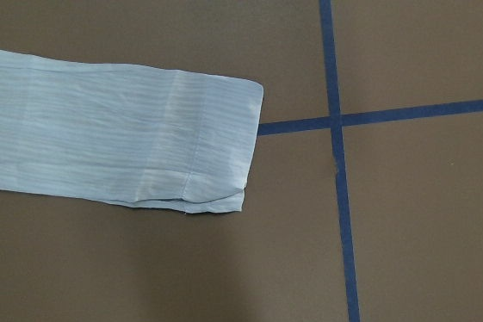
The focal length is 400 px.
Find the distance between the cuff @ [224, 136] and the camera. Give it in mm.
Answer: 345 mm
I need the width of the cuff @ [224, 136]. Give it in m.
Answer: 0.048 m
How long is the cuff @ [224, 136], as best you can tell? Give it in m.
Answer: 0.107 m
